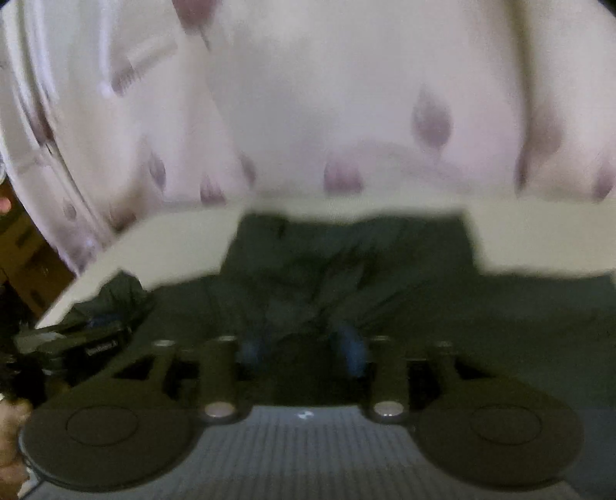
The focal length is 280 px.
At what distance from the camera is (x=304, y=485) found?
0.038 meters

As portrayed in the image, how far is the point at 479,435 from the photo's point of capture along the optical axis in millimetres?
43

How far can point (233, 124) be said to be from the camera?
0.373m

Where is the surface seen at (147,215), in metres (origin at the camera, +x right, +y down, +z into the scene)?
(-0.375, -0.106, 0.601)

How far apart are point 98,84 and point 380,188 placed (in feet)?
1.862

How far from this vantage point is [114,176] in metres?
0.508

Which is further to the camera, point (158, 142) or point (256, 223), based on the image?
point (158, 142)

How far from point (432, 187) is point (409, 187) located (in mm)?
34

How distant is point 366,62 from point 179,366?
1.177 ft

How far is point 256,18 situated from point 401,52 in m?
0.178

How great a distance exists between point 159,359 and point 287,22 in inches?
14.21

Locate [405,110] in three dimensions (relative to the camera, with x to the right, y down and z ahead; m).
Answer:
(0.129, -0.190, 0.310)

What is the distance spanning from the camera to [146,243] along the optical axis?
49.0 centimetres

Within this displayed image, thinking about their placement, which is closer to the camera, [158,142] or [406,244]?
[406,244]

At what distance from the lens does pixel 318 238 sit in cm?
28.4

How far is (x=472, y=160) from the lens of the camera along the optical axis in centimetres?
32.0

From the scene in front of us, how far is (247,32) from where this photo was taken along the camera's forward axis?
0.848 ft

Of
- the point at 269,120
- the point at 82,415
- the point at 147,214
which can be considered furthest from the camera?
the point at 147,214

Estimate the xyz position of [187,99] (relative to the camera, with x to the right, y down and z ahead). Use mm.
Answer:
(-192, -264, 384)

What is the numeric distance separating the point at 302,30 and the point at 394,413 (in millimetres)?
371

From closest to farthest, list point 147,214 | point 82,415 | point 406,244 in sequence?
point 82,415, point 406,244, point 147,214

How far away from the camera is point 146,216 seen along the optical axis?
23.60 inches
